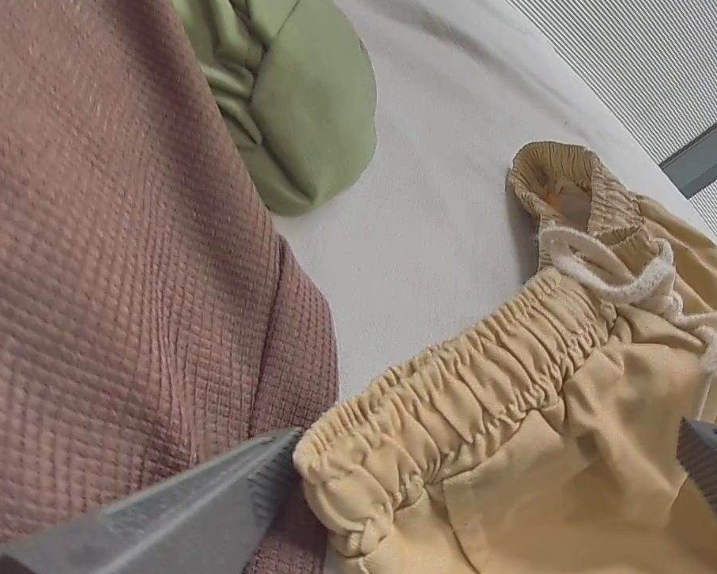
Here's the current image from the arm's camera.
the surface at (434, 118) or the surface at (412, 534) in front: the surface at (412, 534)
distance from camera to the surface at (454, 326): 165 millimetres
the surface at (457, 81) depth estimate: 279 millimetres
